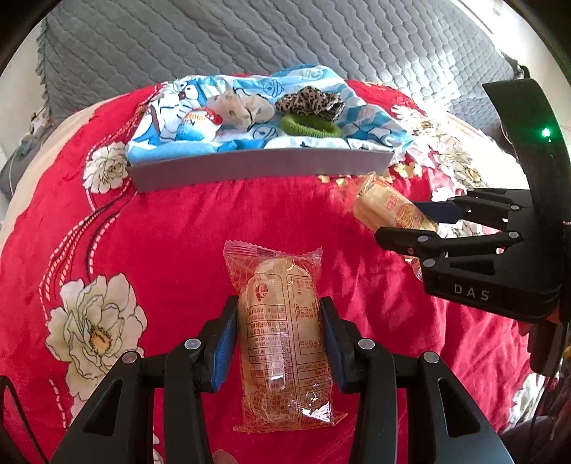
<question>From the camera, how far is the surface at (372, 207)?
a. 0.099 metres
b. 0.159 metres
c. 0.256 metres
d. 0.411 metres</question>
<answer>b</answer>
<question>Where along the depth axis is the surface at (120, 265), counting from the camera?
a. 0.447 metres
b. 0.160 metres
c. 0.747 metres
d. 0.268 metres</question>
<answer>b</answer>
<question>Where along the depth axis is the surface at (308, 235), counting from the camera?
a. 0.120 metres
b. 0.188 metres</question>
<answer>b</answer>
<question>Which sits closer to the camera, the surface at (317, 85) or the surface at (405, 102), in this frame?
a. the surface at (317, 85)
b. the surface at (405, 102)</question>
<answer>a</answer>
